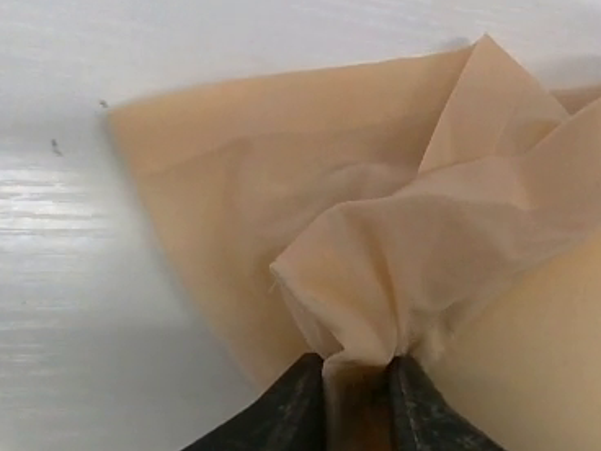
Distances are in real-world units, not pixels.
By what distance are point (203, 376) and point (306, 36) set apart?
88 millimetres

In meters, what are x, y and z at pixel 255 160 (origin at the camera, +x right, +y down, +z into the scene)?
(-0.010, -0.015, 0.156)

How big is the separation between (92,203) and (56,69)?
30 mm

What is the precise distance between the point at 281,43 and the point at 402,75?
0.101 feet

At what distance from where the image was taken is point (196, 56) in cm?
15.8

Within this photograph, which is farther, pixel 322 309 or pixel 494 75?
pixel 494 75

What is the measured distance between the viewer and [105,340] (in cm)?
15.7

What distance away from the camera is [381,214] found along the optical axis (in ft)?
0.485

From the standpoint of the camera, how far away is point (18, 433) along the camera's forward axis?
0.155 metres

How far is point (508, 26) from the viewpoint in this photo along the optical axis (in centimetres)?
17.3

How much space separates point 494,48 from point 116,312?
0.118 metres

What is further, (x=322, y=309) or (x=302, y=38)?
(x=302, y=38)

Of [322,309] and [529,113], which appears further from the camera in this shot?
[529,113]

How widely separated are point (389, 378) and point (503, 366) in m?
0.055

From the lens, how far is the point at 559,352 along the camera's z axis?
0.169m

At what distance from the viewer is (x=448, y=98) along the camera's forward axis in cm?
16.4

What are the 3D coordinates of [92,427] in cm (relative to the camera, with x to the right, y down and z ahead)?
(-5.0, 4.9, 15.8)

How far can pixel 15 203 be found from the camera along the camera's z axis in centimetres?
15.2

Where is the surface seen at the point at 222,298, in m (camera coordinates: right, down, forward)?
(-0.018, 0.018, 0.157)

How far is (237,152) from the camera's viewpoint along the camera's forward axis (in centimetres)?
15.6

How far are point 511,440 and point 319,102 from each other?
103mm
